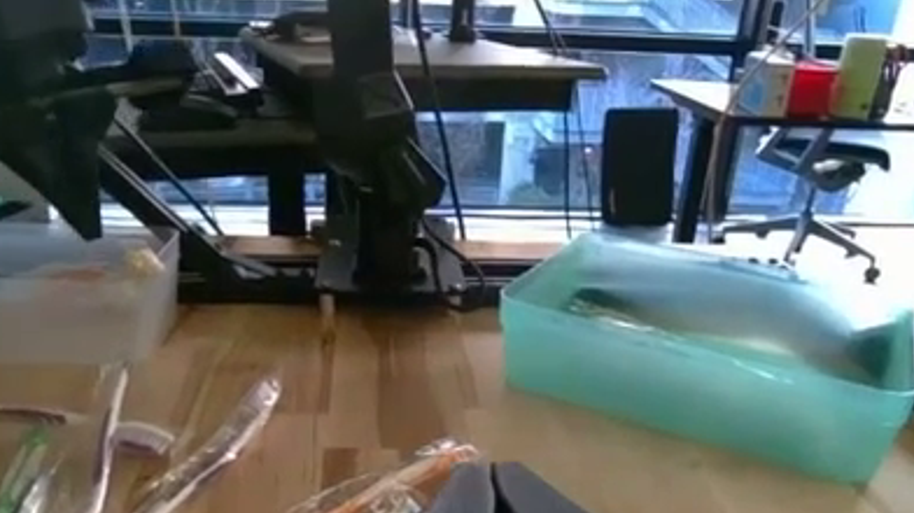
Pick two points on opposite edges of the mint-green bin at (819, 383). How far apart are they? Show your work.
Actual span ≈ 25.5 cm
Opposite edges: (514, 284), (912, 402)
Apparent span = √((912 - 514)² + (402 - 284)²) = 415 px
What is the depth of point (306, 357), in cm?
56.1
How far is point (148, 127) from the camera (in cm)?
93.8
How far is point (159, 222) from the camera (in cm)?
61.1
